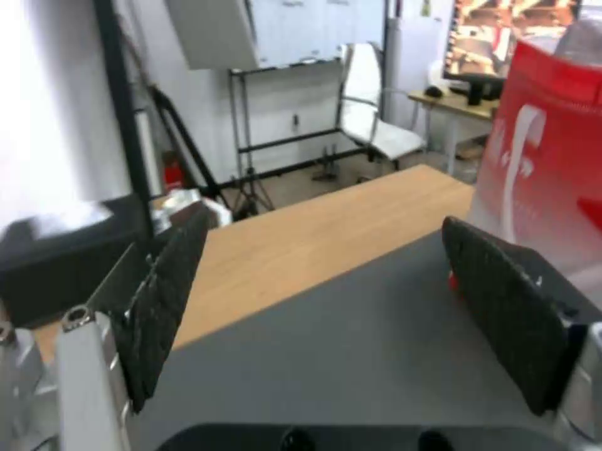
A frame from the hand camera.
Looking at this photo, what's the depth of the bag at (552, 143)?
Roughly 0.322 m
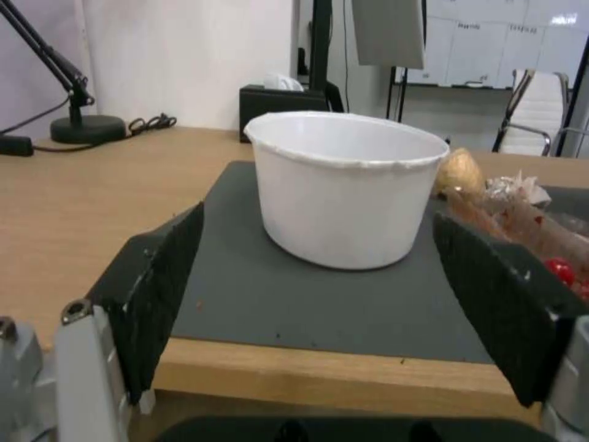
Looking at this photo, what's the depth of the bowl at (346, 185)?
Roughly 0.258 m
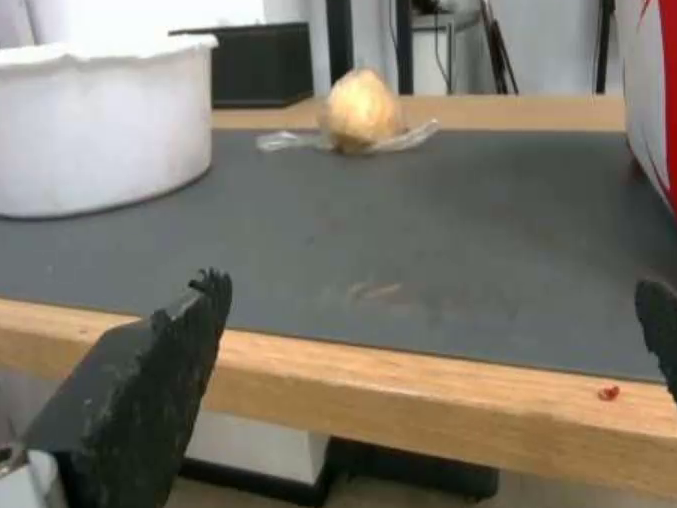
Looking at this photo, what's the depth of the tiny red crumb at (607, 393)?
Roughly 0.188 m
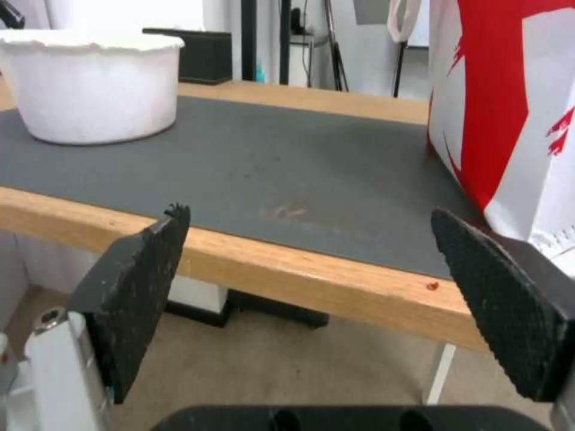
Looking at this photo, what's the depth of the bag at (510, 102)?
Roughly 0.217 m
